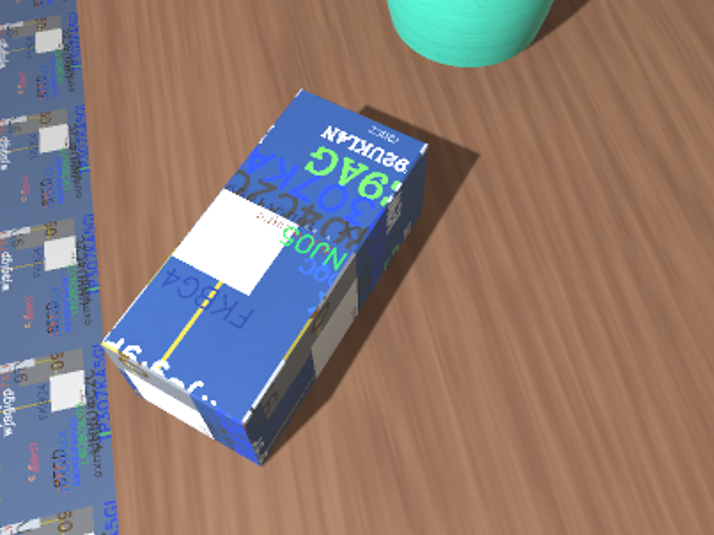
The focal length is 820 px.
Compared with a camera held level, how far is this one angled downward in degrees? 61 degrees
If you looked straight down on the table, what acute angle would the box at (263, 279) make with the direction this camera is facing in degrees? 32 degrees
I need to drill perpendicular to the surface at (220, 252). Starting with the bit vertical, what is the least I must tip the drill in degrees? 0 degrees
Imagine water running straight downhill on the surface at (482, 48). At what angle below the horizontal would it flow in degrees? 81 degrees
